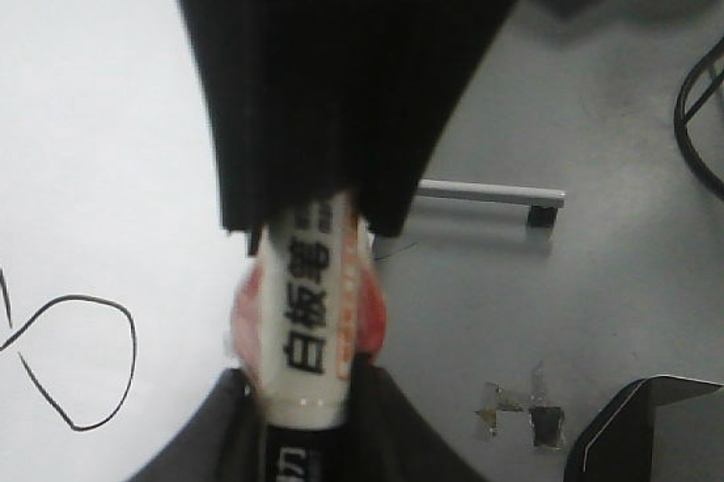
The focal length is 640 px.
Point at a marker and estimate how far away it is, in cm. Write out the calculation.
Location: (309, 244)
Edges: (259, 400), (344, 402)
Size in pixels = √((344 - 259)² + (402 - 400)²) = 85 px
True size ≈ 1.4 cm
Distance from the camera = focal length × true size / size in pixels = 640 × 1.4 / 85 = 10.5 cm
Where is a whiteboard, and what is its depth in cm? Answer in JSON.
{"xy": [50, 161], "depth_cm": 35.2}
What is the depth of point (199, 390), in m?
0.393
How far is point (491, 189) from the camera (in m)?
1.241
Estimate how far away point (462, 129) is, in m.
1.374
